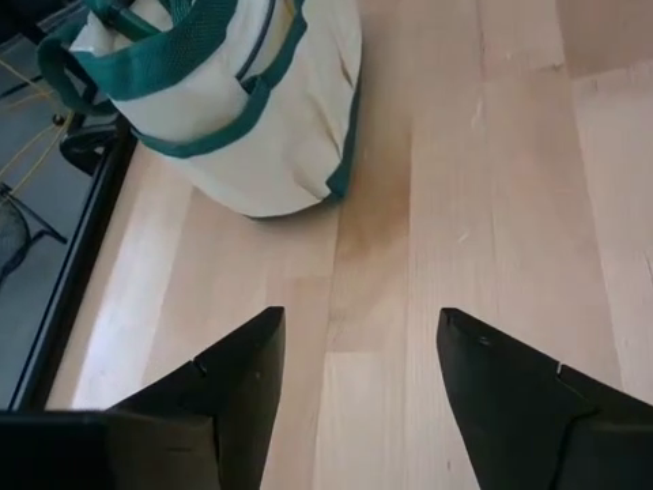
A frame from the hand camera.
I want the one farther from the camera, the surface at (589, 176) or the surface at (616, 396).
In terms of distance to the camera, between the surface at (589, 176) and the surface at (616, 396) the larger belongs to the surface at (589, 176).
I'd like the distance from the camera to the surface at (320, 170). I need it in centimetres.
In this image, the depth of the surface at (320, 170) is roughly 27.3 centimeters.
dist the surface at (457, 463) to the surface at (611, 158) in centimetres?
Between the surface at (457, 463) and the surface at (611, 158), the distance is 17.3 centimeters.
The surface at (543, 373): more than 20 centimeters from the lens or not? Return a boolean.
false
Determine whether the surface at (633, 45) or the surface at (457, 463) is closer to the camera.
For the surface at (633, 45) versus the surface at (457, 463), closer to the camera is the surface at (457, 463).
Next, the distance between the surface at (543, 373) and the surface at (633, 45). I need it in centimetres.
The surface at (633, 45) lies at a distance from the surface at (543, 373) of about 26.7 centimeters.
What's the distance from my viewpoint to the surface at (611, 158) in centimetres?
The depth of the surface at (611, 158) is 23.1 centimeters.
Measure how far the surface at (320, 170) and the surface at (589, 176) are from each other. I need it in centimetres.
From the surface at (320, 170) to the surface at (589, 176) it is 14.8 centimeters.
